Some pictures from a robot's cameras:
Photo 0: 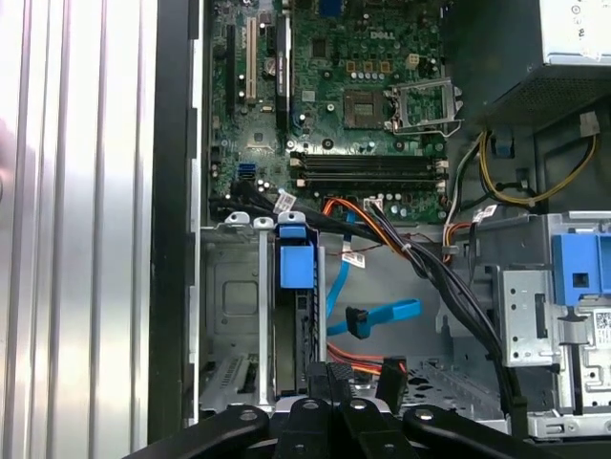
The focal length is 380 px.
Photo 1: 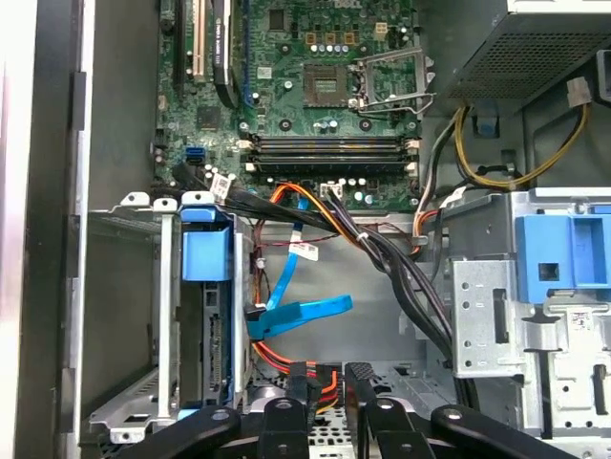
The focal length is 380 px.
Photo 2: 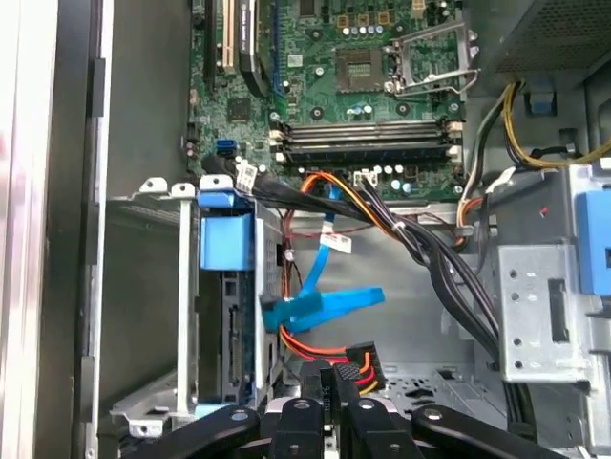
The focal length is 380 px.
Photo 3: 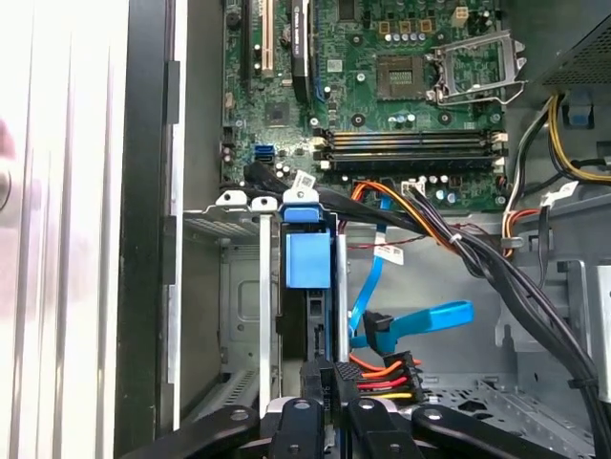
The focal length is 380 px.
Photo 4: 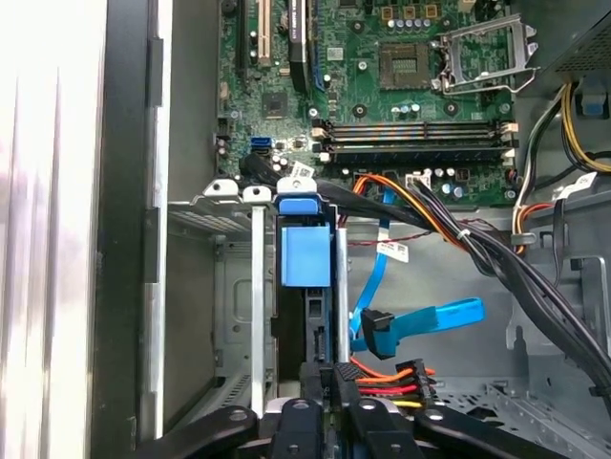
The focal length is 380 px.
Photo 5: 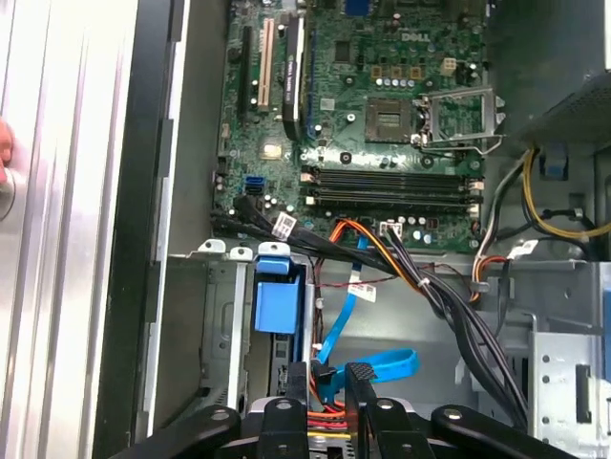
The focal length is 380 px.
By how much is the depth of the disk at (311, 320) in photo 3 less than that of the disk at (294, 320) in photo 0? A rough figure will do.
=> 6 centimetres
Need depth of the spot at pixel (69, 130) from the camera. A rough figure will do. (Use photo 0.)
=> about 39 centimetres
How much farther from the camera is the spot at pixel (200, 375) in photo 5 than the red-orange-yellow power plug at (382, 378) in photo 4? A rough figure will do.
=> 16 centimetres
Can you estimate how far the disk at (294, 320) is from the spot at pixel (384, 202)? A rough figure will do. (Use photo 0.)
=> about 19 centimetres
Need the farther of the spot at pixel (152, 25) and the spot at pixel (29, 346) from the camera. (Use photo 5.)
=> the spot at pixel (29, 346)
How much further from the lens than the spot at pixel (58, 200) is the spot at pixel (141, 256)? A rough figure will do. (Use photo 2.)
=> about 9 centimetres
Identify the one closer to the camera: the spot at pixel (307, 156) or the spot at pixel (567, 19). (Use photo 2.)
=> the spot at pixel (567, 19)
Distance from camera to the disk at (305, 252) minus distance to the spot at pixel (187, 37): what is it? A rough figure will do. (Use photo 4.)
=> about -7 centimetres
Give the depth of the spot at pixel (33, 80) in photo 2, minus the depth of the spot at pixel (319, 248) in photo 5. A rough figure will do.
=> 12 centimetres
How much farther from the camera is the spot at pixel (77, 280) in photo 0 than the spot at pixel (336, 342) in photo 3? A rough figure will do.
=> 19 centimetres
